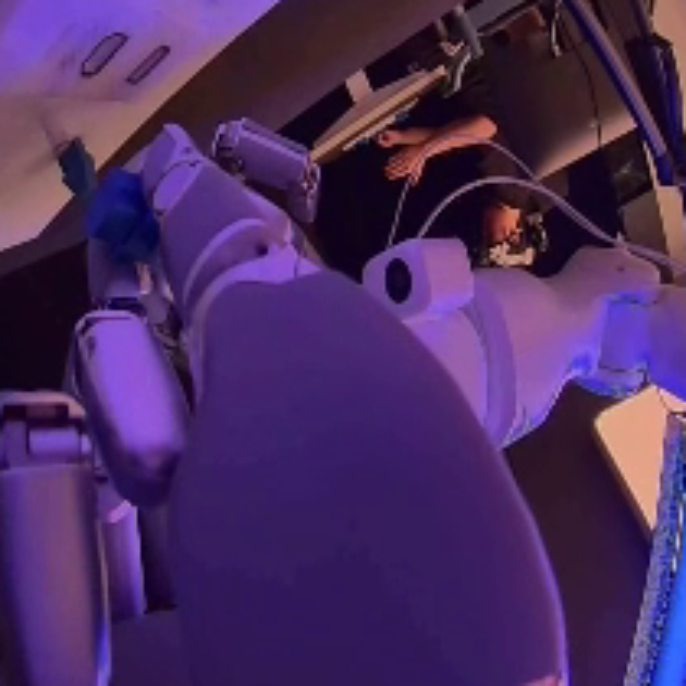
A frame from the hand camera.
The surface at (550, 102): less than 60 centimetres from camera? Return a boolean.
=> False
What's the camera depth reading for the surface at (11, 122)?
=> Approx. 14.7 centimetres.
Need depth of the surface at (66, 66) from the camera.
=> Approx. 13.4 centimetres.
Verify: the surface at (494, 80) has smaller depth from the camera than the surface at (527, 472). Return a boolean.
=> True
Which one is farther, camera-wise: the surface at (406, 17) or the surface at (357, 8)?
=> The surface at (406, 17).
